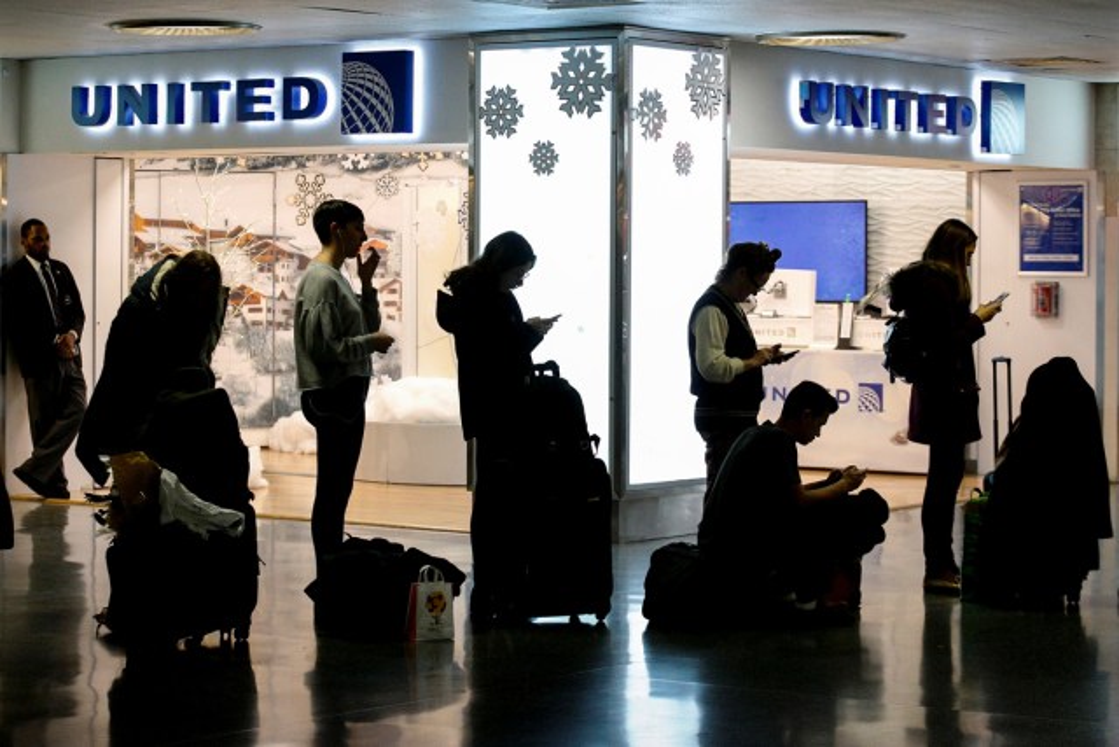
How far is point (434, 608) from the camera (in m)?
7.695
